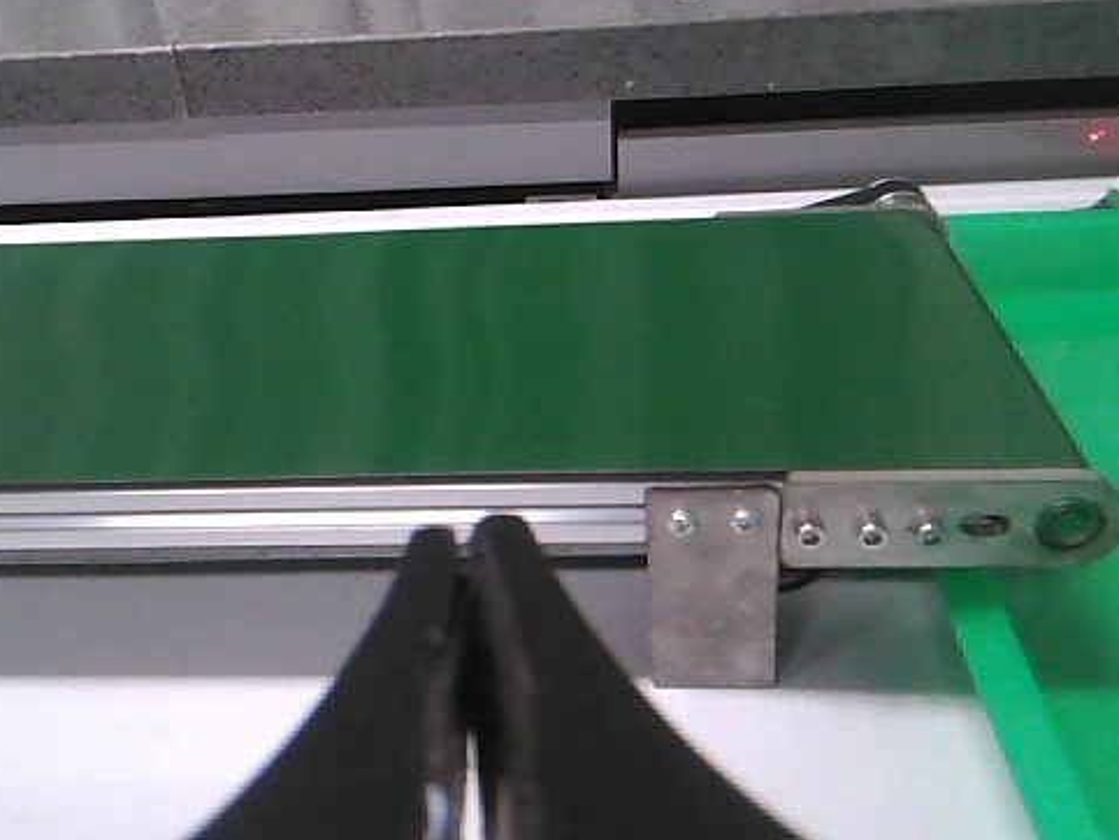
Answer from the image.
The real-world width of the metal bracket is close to 0.03 m.
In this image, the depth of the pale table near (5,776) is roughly 0.32 m.
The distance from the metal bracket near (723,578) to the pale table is 0.20 m.
